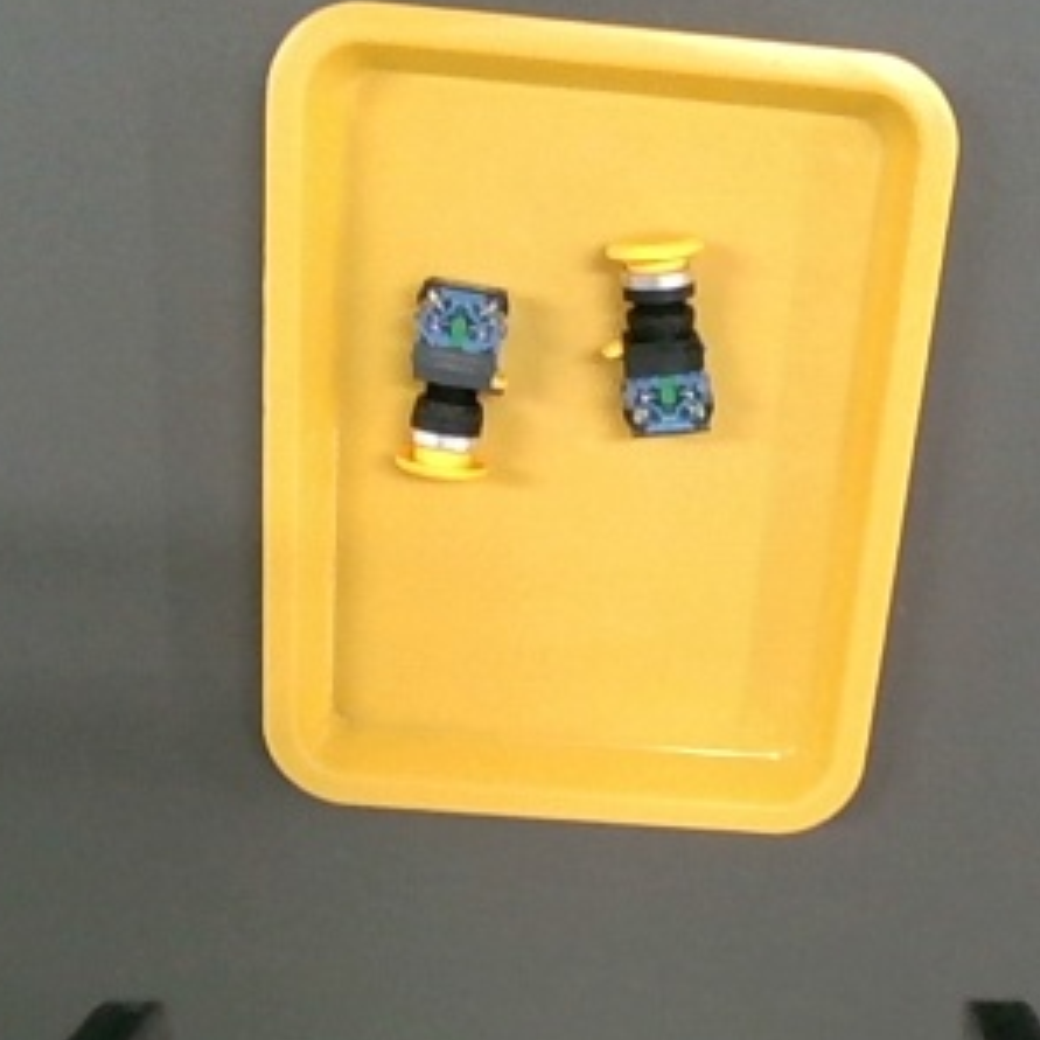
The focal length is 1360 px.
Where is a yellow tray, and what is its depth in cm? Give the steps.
Pixel: (625, 628)
Opposite edges: (559, 819), (620, 30)
Size in pixels = √((620 − 559)² + (819 − 30)²) = 791 px
Actual size ≈ 33.3 cm
Distance from the camera = focal length × actual size / size in pixels = 1360 × 33.3 / 791 = 57.3 cm
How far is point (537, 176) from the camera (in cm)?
54.8
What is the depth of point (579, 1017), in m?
0.68
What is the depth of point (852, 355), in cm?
57.3
